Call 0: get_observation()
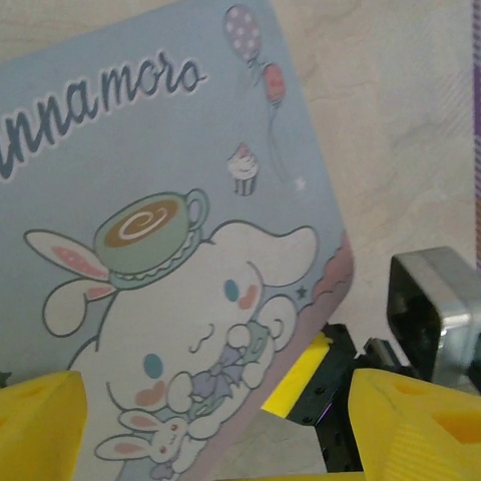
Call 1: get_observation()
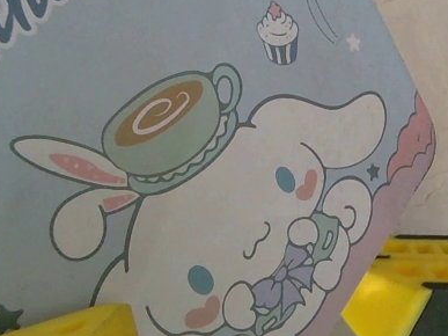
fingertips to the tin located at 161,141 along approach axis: 2.1 cm.
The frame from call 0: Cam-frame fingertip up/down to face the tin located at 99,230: Up.
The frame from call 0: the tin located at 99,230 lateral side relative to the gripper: Left.
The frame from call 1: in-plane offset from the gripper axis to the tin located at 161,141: Left 2.9 cm and up 3.2 cm.
